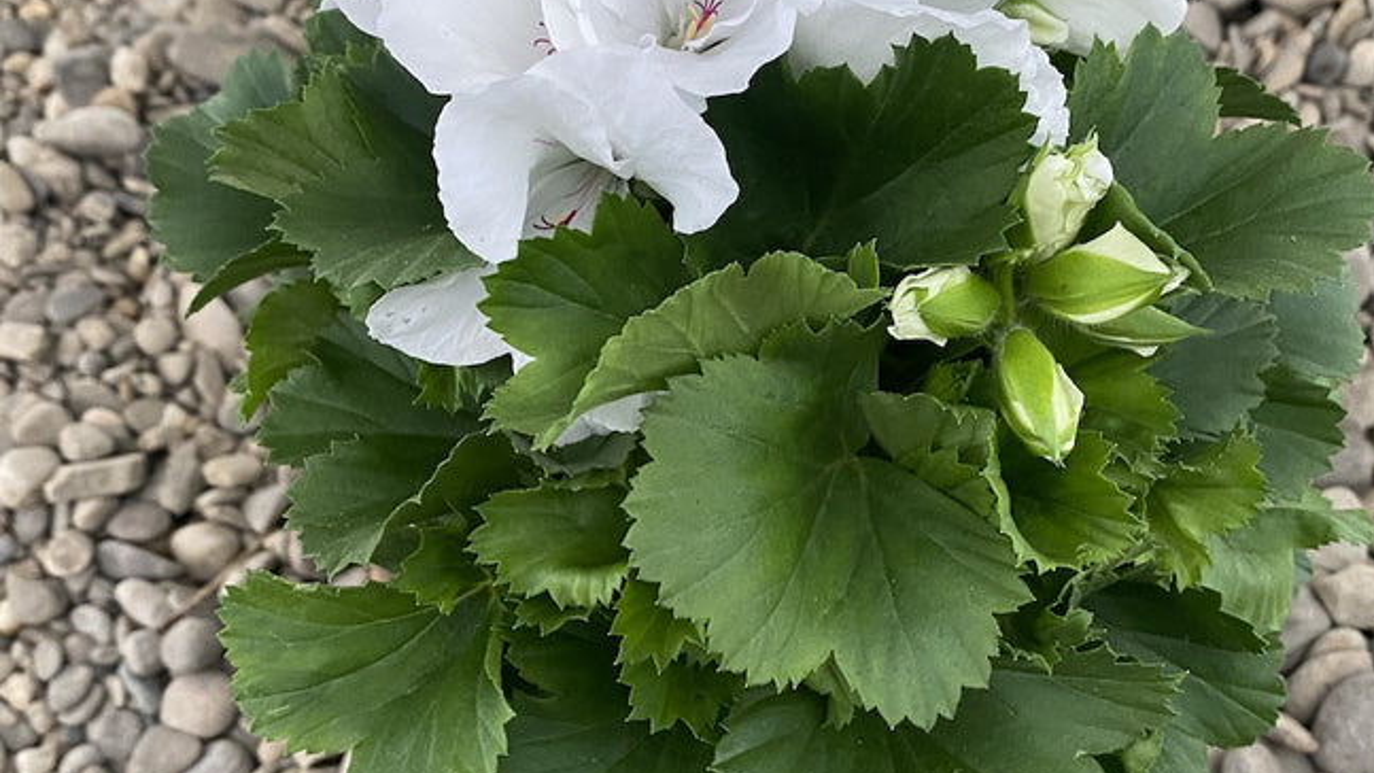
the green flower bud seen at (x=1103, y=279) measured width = 13 mm
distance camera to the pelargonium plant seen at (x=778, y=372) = 390 mm
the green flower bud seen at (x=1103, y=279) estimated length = 24 mm
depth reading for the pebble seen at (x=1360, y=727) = 567 mm
